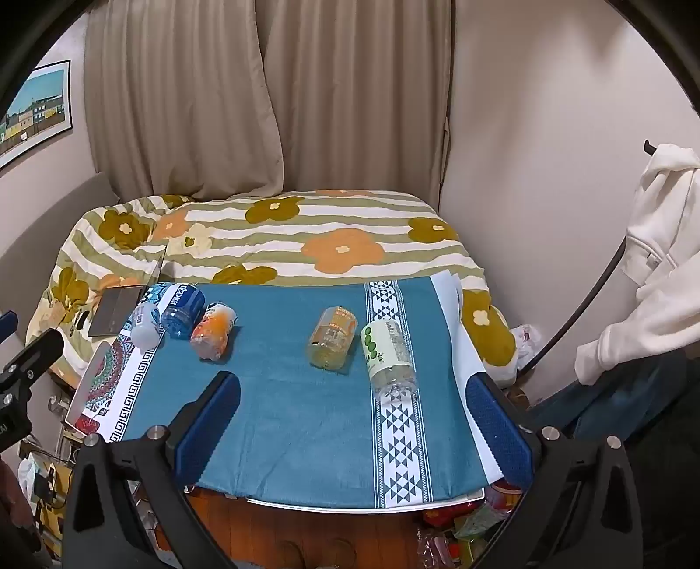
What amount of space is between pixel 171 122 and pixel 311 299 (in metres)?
1.443

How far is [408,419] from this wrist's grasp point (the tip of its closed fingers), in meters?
0.253

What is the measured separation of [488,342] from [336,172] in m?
1.235

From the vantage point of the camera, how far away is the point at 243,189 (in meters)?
1.359

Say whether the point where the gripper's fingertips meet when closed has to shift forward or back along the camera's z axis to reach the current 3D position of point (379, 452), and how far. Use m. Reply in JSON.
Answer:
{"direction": "forward", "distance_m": 0.170}

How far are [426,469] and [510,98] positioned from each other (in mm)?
1144

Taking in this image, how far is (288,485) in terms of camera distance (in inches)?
10.29

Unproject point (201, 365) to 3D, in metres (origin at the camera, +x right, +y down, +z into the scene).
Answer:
(-0.246, 0.109, 0.382)

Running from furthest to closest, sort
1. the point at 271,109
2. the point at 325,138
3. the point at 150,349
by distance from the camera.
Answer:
the point at 325,138 → the point at 271,109 → the point at 150,349

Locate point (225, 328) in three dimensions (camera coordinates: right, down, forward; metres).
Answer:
(-0.202, 0.047, 0.399)

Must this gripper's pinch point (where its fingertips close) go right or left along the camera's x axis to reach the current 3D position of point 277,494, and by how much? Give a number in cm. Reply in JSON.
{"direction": "left", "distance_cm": 8.9}

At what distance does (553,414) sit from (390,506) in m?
0.289

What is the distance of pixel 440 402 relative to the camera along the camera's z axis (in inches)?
13.72

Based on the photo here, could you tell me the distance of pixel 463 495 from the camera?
0.797 feet

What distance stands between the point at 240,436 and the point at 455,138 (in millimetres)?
1473

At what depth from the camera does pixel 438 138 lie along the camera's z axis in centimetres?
122.2

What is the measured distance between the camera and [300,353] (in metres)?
0.412

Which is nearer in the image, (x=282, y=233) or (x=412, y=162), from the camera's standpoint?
(x=282, y=233)

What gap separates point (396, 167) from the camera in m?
1.409

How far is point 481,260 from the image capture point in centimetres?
106.5

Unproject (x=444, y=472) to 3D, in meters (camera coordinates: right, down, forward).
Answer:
(0.117, 0.217, 0.270)

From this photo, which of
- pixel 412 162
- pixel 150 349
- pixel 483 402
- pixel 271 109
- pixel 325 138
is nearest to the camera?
pixel 483 402

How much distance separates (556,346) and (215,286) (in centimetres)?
94.3

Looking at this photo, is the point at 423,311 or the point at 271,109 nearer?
the point at 423,311

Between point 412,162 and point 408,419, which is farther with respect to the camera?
point 412,162

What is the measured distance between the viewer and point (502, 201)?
2.853 feet

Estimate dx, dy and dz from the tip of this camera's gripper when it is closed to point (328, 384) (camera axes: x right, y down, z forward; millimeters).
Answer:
(-33, 87, 245)
